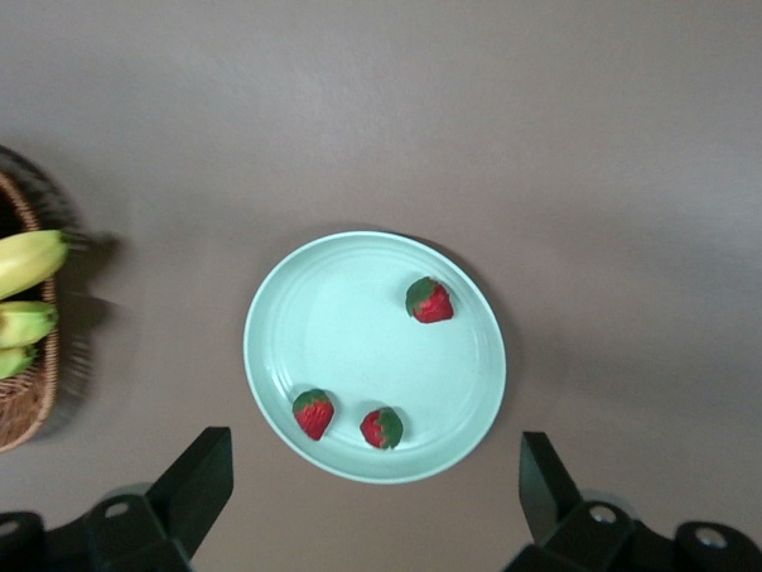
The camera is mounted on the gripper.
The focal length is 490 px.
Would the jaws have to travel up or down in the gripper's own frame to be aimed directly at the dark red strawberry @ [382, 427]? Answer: Down.
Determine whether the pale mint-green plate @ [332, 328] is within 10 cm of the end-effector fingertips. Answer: nope
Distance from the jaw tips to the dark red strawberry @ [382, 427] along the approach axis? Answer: 20.4 cm forward.
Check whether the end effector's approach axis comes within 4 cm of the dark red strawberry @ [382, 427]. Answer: nope
